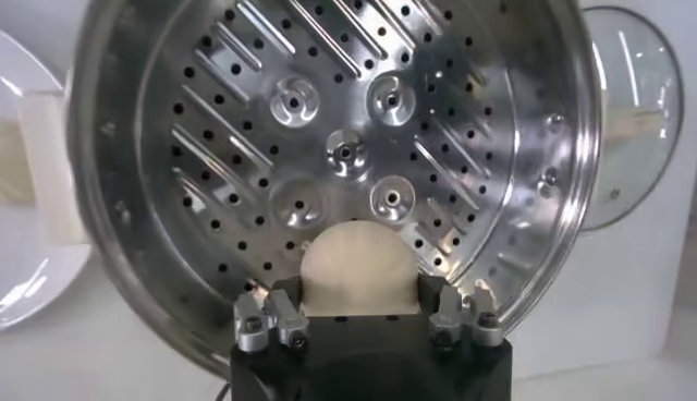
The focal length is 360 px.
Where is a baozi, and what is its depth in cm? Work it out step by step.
Location: (359, 267)
Endpoints: (301, 268), (417, 268)
Apparent size = 417 − 301 = 116 px
Real size ≈ 7.3 cm
Depth = focal length × real size / apparent size = 360 × 7.3 / 116 = 22.7 cm
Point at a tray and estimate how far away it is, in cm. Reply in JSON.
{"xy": [328, 142], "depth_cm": 25.7}
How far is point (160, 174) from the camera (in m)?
0.24
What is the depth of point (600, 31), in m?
0.44
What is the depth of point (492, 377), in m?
0.13
